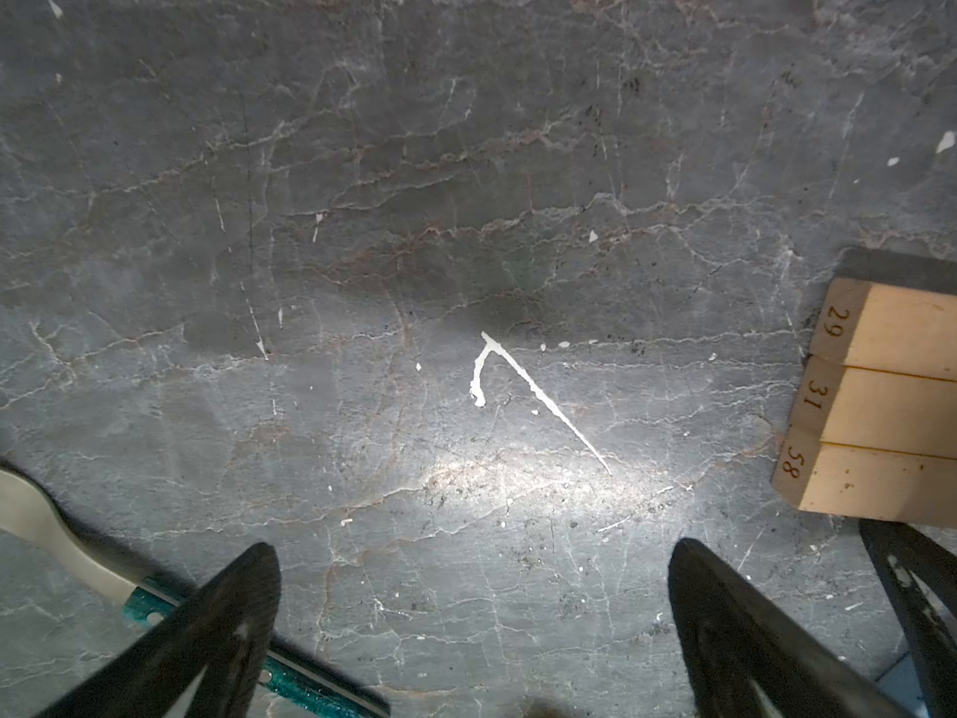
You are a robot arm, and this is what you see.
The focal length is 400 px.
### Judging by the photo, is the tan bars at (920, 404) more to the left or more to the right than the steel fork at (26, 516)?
right

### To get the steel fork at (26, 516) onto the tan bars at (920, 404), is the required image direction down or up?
up

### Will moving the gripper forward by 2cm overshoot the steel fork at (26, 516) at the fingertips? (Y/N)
N

